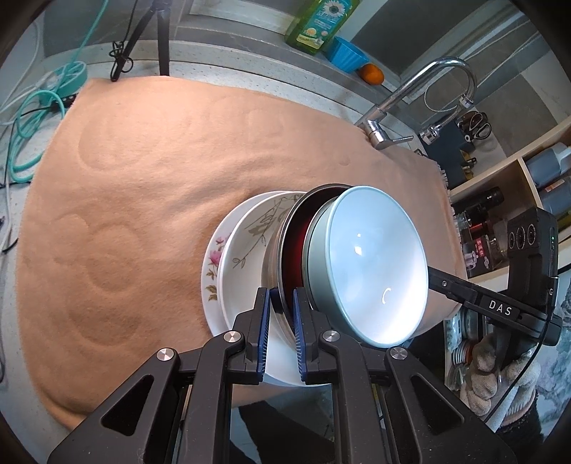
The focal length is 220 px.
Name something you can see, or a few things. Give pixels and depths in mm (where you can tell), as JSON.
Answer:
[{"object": "floral plate", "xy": [212, 264], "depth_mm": 175}, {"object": "faucet", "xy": [401, 95], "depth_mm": 326}, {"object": "blue cup", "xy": [346, 53], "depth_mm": 373}, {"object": "peach cloth", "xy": [142, 178], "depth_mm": 189}, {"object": "light blue bowl", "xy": [371, 264], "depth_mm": 153}, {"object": "tripod", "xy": [160, 36]}]

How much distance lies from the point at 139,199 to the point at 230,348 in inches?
7.23

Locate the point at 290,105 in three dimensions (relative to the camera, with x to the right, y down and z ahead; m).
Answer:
(0.015, -0.233, 0.340)

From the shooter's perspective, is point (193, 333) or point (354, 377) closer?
point (354, 377)

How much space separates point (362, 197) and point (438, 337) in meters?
1.215

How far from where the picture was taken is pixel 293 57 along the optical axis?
37.0 centimetres

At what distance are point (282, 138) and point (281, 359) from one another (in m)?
0.281

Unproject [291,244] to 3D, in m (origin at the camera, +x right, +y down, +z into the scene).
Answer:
(0.006, 0.004, 0.131)

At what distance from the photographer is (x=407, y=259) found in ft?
0.514

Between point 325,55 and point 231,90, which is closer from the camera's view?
point 231,90

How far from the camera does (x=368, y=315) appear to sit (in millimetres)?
131

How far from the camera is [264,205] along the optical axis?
0.187 meters

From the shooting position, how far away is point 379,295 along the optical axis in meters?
0.145

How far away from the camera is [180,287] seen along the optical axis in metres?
0.179

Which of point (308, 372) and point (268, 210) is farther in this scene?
point (268, 210)

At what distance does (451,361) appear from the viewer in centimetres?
75.7

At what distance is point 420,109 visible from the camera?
57.8 cm

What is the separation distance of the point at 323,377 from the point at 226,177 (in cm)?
21.7
